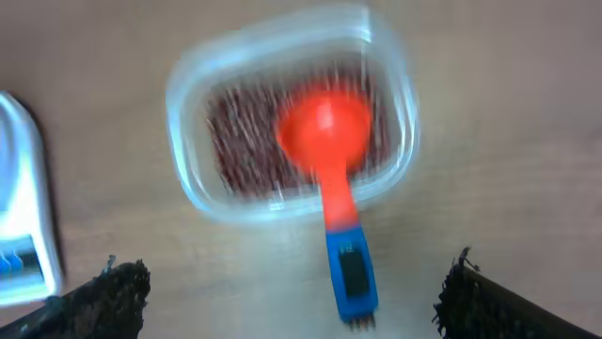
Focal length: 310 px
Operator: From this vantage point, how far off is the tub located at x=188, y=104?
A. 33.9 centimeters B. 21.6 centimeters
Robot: B
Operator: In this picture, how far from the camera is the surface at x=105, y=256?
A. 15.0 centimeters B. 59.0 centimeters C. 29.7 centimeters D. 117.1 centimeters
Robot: C
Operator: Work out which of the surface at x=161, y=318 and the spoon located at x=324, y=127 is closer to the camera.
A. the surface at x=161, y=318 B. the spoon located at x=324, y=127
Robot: B
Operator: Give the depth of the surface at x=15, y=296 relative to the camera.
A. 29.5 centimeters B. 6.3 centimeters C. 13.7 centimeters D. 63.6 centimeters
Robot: A
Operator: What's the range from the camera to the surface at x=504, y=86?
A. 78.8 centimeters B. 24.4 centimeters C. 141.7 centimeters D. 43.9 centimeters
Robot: B
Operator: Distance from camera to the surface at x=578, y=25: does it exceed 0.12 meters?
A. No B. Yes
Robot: B
